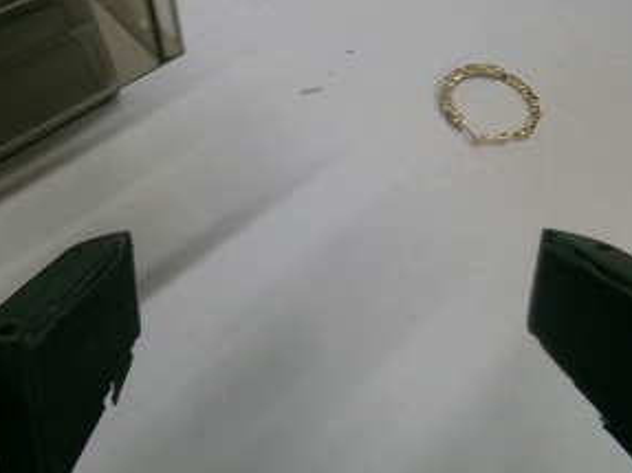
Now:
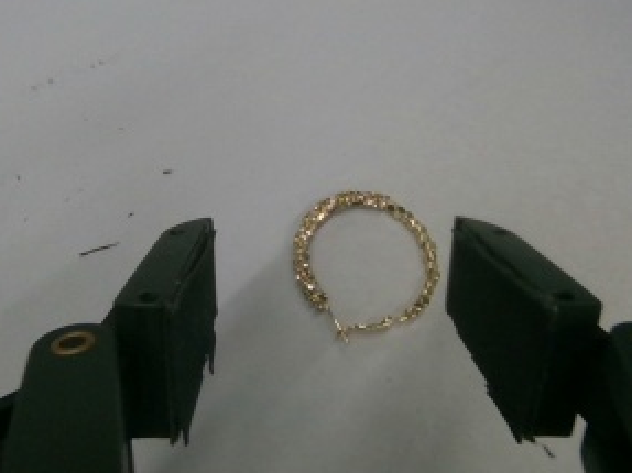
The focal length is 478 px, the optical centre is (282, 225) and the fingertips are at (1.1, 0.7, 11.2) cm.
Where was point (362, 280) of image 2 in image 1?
[487, 114]
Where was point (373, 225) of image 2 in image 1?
[492, 87]
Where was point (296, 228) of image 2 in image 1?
[440, 84]
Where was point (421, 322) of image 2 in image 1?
[529, 141]
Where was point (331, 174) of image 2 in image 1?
[462, 56]
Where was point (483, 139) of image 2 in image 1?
[569, 41]
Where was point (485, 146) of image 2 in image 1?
[571, 45]
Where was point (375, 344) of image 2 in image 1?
[499, 150]
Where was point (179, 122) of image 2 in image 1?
[354, 24]
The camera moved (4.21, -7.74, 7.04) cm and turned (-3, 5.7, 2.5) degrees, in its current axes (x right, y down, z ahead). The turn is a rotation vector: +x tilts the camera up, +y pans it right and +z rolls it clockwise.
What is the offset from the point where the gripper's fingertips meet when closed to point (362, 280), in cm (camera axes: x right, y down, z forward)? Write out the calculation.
Same point in image 1: (487, 114)
Lens distortion: small
Without the rotation = (487, 114) rotated by (3, -5.7, -2.5) degrees = (430, 84)
Parallax in y = 84 - 280 = -196 px
Pixels from centre = 84 - 225 = -141 px
Depth = (focal length × move down - pixels from centre × move ahead) / parallax = (478 × (-7.74) - (-141) × 7.04) / (-196) = (-3699.72 - (-992.64)) / (-196) = -2707.08 / (-196) = 13.8 cm
Right of the camera = (x - centre x) × depth / focal length = (362 - 282) × 13.8 / 478 = 2.3 cm
Down from the camera = (y - centre y) × depth / focal length = (280 - 225) × 13.8 / 478 = 1.6 cm
From the fingertips = (right, down, depth) - fingertips = (2.3, 1.6, 13.8) - (1.1, 0.7, 11.2) = (1.2, 0.9, 2.6) cm
If I closed now, would that point be between the fingertips? no
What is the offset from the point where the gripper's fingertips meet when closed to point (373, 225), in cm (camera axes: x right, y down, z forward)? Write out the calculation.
Same point in image 1: (492, 87)
Lens distortion: small
Without the rotation = (492, 87) rotated by (3, -5.7, -2.5) degrees = (434, 57)
Parallax in y = 57 - 225 = -168 px
Pixels from centre = 57 - 225 = -168 px
Depth = (focal length × move down - pixels from centre × move ahead) / parallax = (478 × (-7.74) - (-168) × 7.04) / (-168) = (-3699.72 - (-1182.72)) / (-168) = -2517 / (-168) = 15.0 cm
Right of the camera = (x - centre x) × depth / focal length = (373 - 282) × 15.0 / 478 = 2.9 cm
Down from the camera = (y - centre y) × depth / focal length = (225 - 225) × 15.0 / 478 = 0.0 cm
From the fingertips = (right, down, depth) - fingertips = (2.9, 0.0, 15.0) - (1.1, 0.7, 11.2) = (1.8, -0.7, 3.8) cm
If I closed now, would that point be between the fingertips? no
